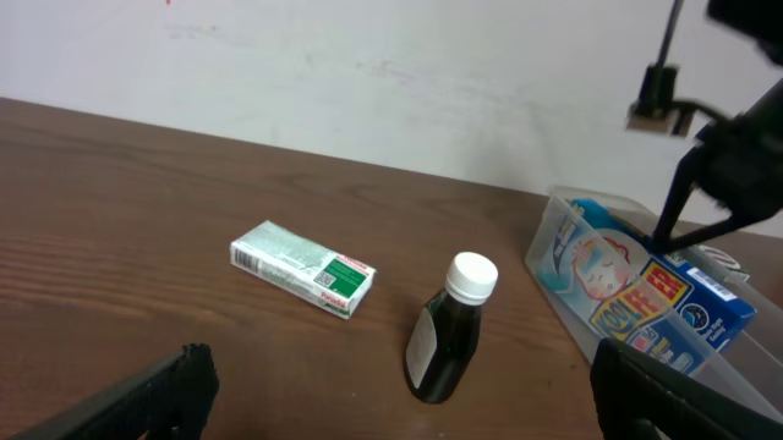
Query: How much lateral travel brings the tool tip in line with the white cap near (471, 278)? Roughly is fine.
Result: 0.05 m right
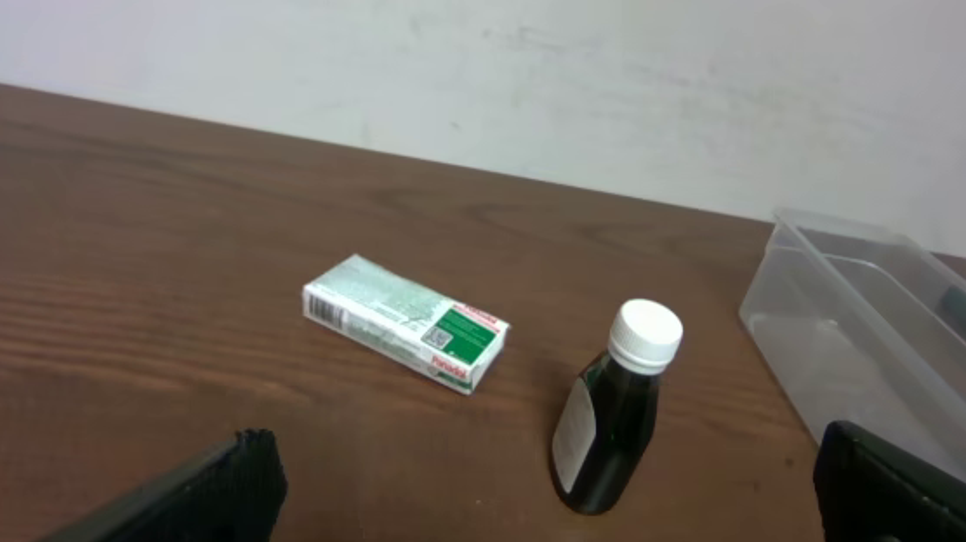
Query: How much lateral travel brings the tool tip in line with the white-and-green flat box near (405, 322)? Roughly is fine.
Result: 0.08 m left
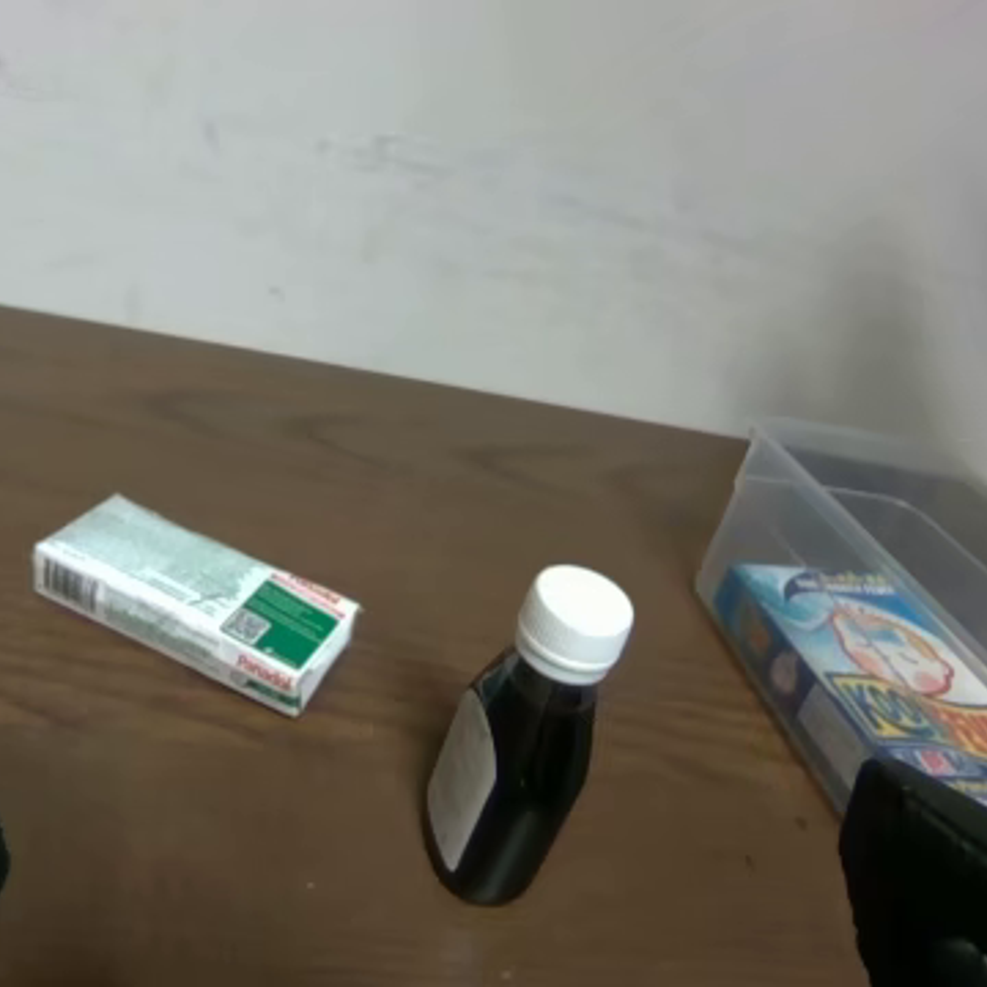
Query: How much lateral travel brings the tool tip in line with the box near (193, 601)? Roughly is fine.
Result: 0.08 m left
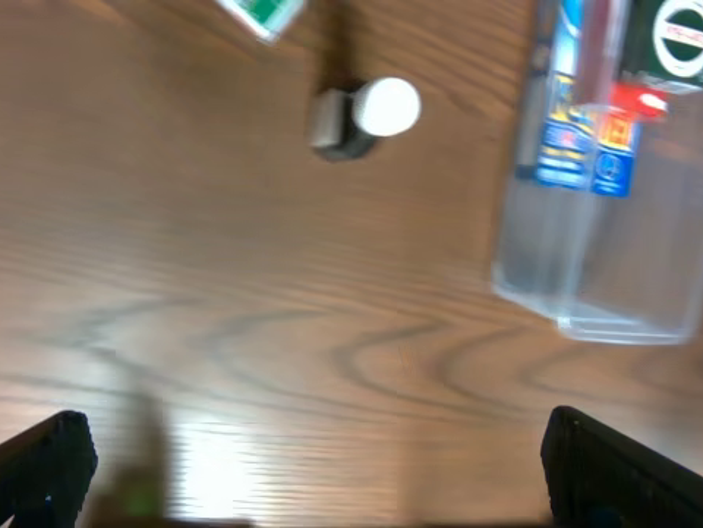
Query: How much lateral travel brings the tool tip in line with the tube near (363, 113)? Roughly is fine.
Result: 0.03 m right
